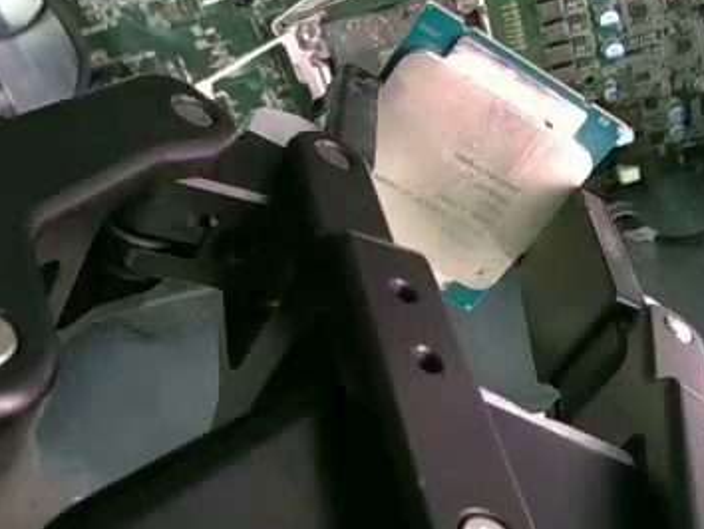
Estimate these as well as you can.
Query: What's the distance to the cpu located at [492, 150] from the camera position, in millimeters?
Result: approximately 144 mm
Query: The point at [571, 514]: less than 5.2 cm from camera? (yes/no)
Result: no
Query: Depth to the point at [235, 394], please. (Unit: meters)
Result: approximately 0.106 m
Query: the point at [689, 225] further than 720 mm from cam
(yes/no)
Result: no
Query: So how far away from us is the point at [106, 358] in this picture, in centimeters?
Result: approximately 40.5 cm
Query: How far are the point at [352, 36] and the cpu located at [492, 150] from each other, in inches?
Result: approximately 8.6 in
